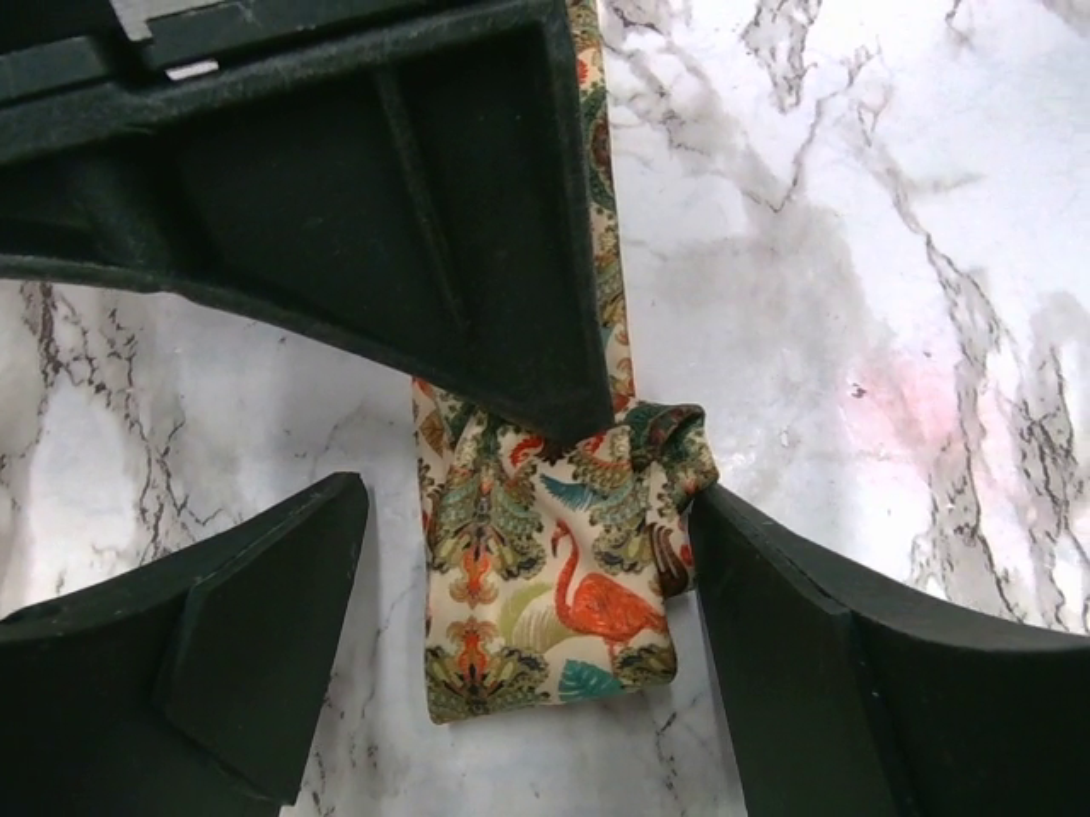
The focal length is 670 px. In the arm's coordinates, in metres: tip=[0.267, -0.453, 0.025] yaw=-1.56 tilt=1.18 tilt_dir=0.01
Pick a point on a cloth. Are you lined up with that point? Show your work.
Cloth: at (557, 545)
Spot straight below the gripper: (521, 500)
Offset right in the image ≈ 0.008 m
Offset up in the image ≈ -0.012 m
Image right, in the arm's axes = (cos(yaw), sin(yaw)) = (cos(-1.56), sin(-1.56)) = (0.011, -1.000)
Image up, in the arm's axes = (-sin(yaw), cos(yaw)) = (1.000, 0.011)
Move = offset right × image right + offset up × image up = 0.008 × (0.011, -1.000) + (-0.012) × (1.000, 0.011) = (-0.012, -0.008) m
Target = tip + move = (0.267, -0.453) + (-0.012, -0.008) = (0.255, -0.461) m
Length of the move = √((-0.012)² + (-0.008)²) = 0.014 m
Lined up (within 0.02 m)? 0.014 < 0.02, so yes
